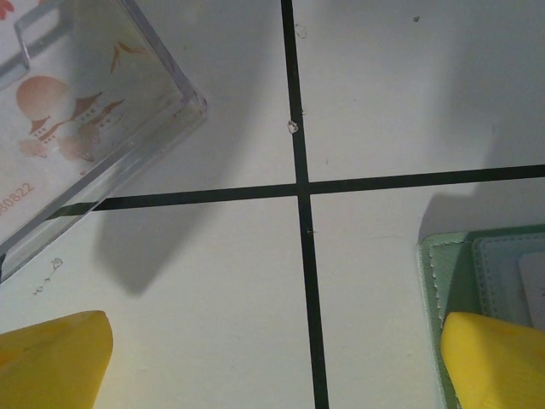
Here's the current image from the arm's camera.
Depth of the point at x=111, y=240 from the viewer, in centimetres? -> Approx. 10.7 cm
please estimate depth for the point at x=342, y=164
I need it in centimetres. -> Approx. 10.7 cm
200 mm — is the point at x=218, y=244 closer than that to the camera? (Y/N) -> Y
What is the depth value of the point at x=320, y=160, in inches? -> Approx. 4.3 in
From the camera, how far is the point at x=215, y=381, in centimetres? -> Approx. 9.8 cm
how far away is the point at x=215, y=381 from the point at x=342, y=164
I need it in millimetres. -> Approx. 76 mm
